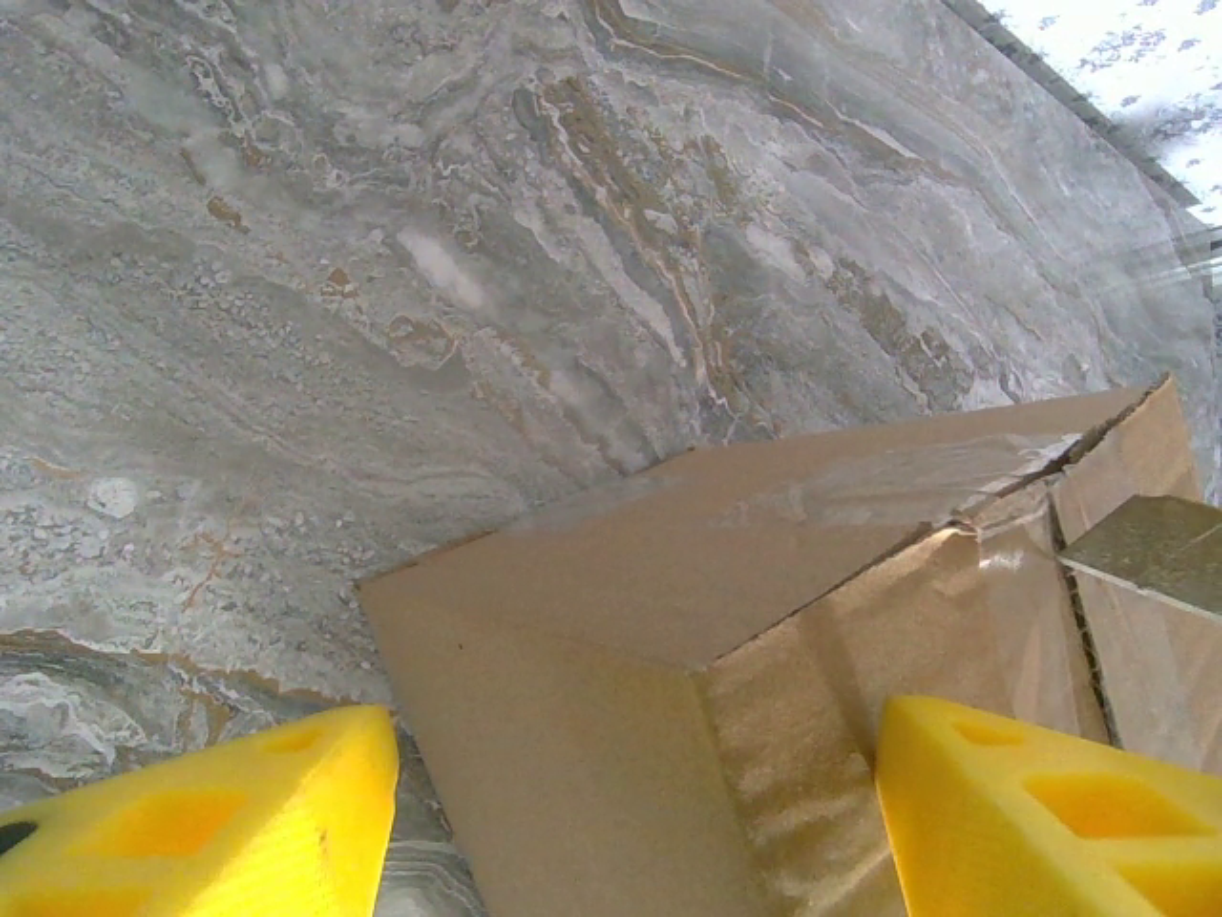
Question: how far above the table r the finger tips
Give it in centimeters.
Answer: 14.8cm

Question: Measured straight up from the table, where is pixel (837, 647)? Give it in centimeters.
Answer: 16.1cm

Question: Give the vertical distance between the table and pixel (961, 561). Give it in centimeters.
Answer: 16.3cm

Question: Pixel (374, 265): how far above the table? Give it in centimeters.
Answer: 0.0cm

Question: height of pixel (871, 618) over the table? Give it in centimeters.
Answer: 16.2cm

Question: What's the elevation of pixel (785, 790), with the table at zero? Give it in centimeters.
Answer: 16.1cm

